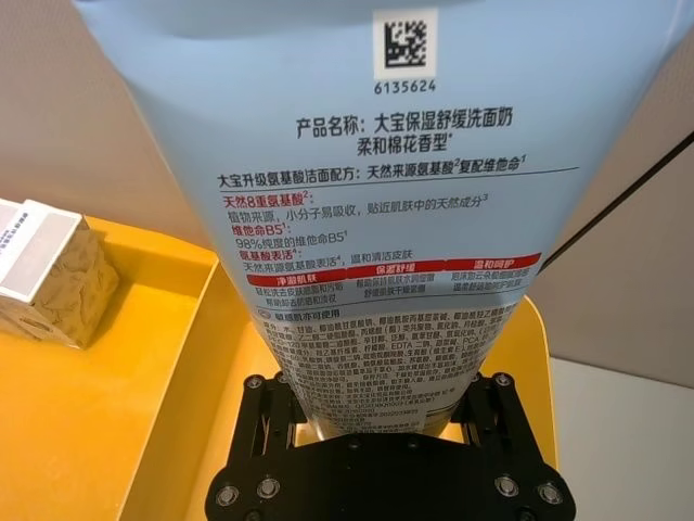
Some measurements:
Query: At what distance from the camera does the surface at (117, 274) appear? Use cm. Digits only.
Result: 33
Query: Find the depth of the surface at (42, 262). Use cm. Digits only.
Result: 24
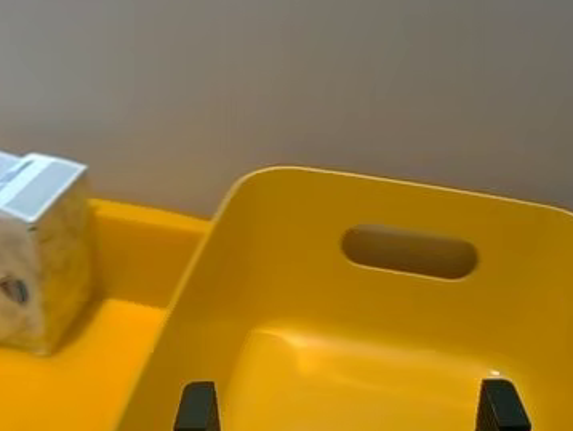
Query: At what distance from the camera does the surface at (343, 273) appear? Use cm. Digits only.
Result: 38
Query: Find the depth of the surface at (106, 374). Use cm. Digits only.
Result: 37
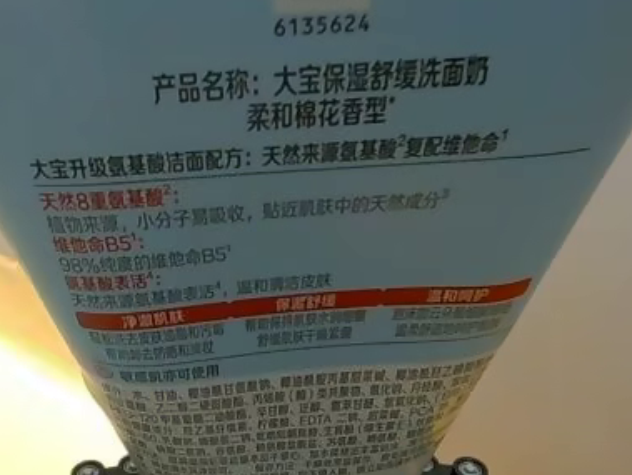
Query: At what distance from the camera does the surface at (614, 315) appear? Use cm. Digits only.
Result: 30
Query: Find the depth of the surface at (362, 317). Use cm. Digits only.
Result: 8
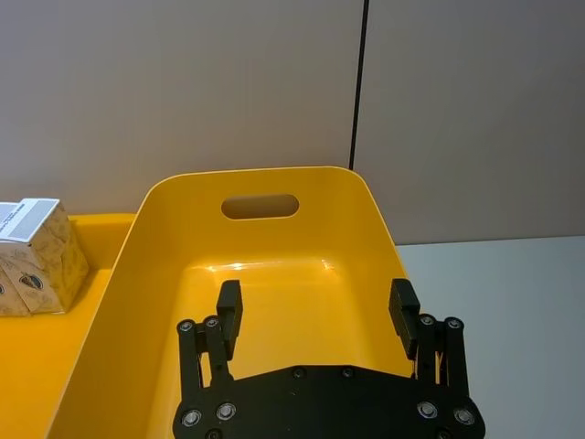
Query: At what distance from the camera does the surface at (238, 219) appear? Use cm. Digits only.
Result: 38
Query: Find the depth of the surface at (112, 127). Use cm. Digits only.
Result: 33
